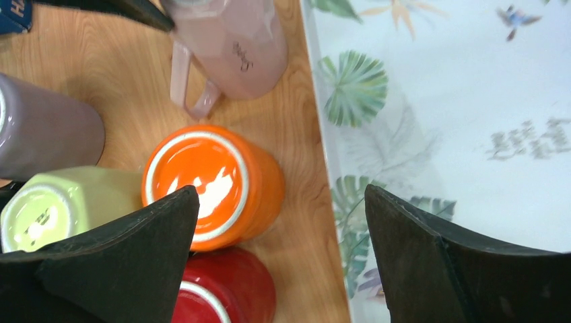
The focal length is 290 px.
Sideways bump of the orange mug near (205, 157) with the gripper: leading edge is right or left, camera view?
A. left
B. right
A.
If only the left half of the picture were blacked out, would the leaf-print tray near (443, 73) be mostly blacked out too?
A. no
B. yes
A.
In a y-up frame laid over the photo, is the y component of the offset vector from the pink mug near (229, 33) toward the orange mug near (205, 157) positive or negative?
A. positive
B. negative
B.
